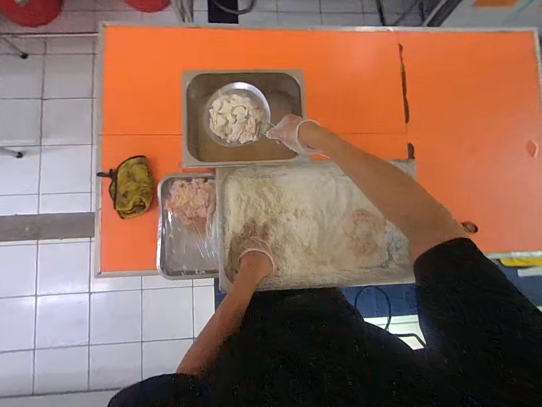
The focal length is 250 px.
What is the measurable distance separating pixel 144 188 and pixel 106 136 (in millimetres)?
196

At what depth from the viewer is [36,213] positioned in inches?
59.31

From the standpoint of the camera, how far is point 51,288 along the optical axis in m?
1.517

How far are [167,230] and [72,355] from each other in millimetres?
1425

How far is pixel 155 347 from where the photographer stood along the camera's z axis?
150.4 centimetres

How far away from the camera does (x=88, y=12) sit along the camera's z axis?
5.474 ft

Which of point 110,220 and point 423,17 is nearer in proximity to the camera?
point 110,220

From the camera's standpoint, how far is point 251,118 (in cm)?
63.7

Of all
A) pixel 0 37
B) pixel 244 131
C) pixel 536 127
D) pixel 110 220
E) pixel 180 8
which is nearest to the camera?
pixel 244 131

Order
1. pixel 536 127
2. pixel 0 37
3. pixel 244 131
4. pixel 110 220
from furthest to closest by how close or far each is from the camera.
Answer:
pixel 0 37, pixel 536 127, pixel 110 220, pixel 244 131

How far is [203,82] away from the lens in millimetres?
668

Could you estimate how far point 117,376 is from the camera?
1.463 metres

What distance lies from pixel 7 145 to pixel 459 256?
7.127ft

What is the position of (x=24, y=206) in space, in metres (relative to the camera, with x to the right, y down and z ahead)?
(-1.530, 0.018, 1.542)

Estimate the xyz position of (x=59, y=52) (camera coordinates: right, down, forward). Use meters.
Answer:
(-1.432, -1.023, 1.684)

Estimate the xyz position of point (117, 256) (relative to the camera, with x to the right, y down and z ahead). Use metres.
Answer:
(-0.455, 0.156, 0.735)

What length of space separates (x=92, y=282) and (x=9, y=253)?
21.00 inches

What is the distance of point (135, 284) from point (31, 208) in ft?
2.586

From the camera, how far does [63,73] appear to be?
159.3cm

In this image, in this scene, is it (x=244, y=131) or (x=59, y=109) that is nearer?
(x=244, y=131)

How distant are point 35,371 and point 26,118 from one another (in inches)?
59.42

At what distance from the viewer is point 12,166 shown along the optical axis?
5.031 ft
